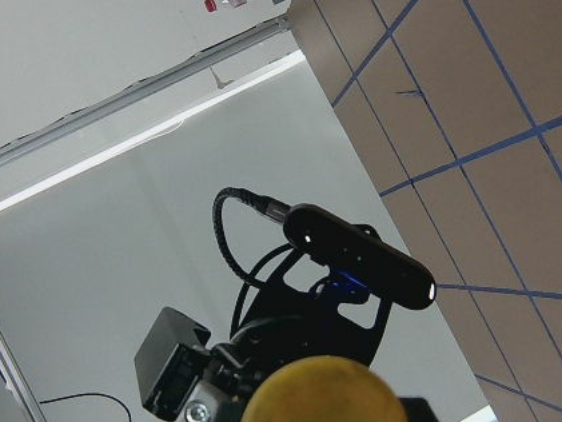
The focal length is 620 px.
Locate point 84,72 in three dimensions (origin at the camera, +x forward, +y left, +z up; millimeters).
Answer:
(2674, 846, 596)

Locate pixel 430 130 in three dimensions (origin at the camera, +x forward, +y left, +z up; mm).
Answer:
(1051, -252, 136)

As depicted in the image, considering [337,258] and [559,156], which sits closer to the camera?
[337,258]

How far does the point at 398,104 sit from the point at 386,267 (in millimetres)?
849

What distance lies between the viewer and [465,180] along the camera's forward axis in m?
1.020

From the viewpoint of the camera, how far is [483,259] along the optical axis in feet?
3.614

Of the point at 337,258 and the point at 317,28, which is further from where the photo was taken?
the point at 317,28

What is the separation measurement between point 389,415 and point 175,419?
118 millimetres

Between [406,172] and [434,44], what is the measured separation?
391mm

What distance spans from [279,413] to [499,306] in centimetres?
109.2

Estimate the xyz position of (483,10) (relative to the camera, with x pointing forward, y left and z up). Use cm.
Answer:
(75.2, -24.5, 24.2)

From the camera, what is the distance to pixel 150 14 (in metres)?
2.709

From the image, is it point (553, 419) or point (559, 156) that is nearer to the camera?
point (559, 156)

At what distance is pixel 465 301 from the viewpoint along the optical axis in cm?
128.7

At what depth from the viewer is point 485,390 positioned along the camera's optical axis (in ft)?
4.746

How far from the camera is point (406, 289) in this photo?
32.3 cm

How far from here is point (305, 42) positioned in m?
1.445

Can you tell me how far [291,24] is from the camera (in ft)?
4.858

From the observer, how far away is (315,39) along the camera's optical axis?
1366 mm

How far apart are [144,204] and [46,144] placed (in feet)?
3.663

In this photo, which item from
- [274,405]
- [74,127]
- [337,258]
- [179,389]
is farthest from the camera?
[74,127]

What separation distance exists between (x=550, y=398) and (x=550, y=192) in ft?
1.652

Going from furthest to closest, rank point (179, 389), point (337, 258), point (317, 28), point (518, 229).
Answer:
point (317, 28), point (518, 229), point (337, 258), point (179, 389)
